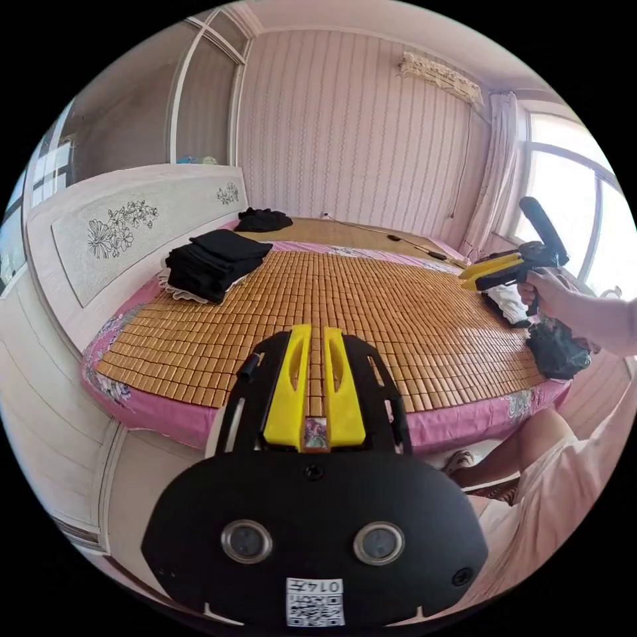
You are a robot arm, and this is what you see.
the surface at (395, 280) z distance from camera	86.4 cm
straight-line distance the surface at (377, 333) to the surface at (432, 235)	221.7 cm
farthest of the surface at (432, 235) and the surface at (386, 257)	the surface at (432, 235)
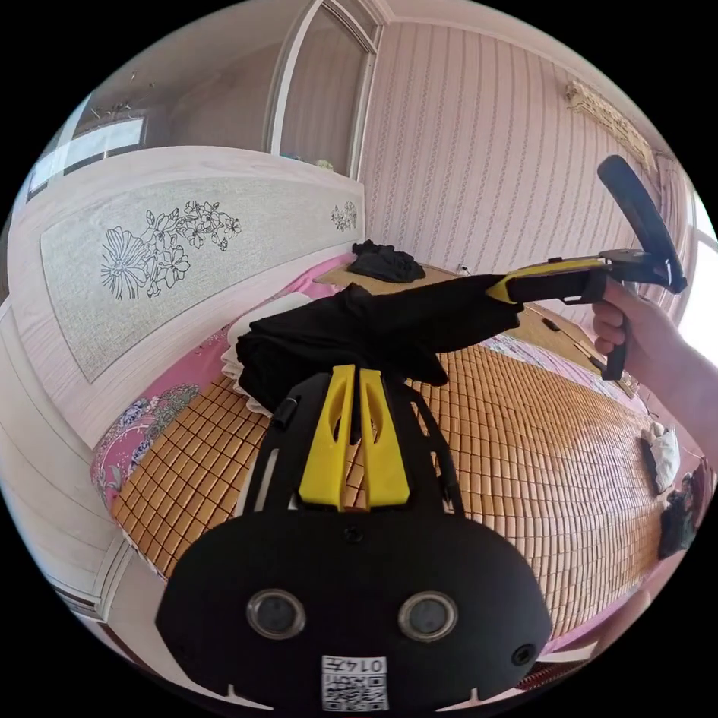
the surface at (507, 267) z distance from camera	145.6 cm
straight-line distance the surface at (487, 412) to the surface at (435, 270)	139.4 cm
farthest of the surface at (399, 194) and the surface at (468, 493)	the surface at (399, 194)
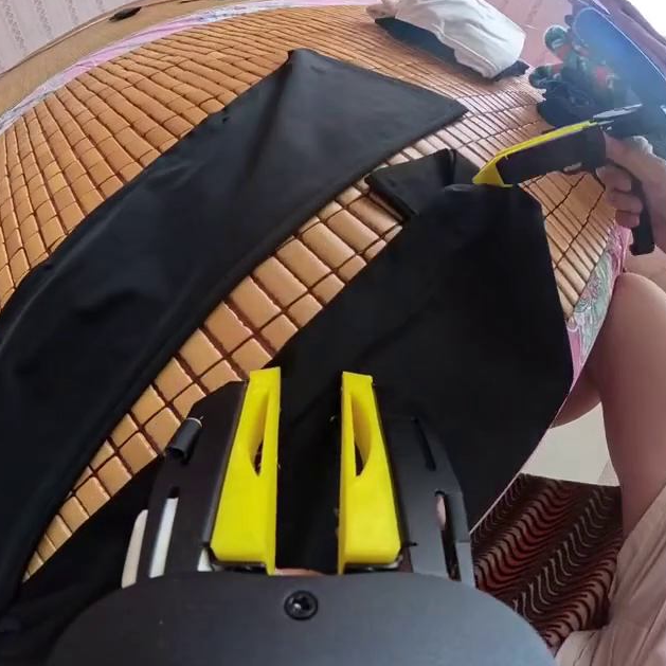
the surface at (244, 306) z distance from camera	20.1 cm
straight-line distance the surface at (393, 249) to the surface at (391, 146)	14.4 cm
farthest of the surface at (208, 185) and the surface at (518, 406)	the surface at (208, 185)
